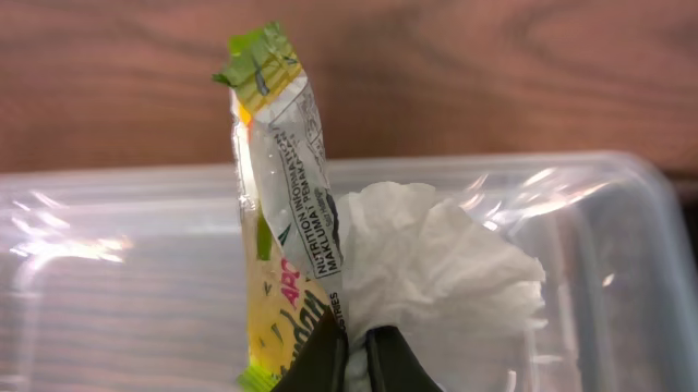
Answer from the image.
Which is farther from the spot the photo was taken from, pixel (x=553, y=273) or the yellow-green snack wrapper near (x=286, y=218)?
Pixel (x=553, y=273) is further.

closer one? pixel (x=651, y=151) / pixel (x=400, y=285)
Going with pixel (x=400, y=285).

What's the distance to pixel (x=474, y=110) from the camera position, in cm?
I'd say 23.3 centimetres.

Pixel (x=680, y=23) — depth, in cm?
Roughly 24.2 centimetres from the viewpoint.

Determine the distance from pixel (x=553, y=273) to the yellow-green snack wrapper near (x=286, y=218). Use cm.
approx 18.6 centimetres

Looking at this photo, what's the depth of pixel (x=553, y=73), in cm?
I'd say 23.7 centimetres.

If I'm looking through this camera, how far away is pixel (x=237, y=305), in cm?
That's 20.8 centimetres.

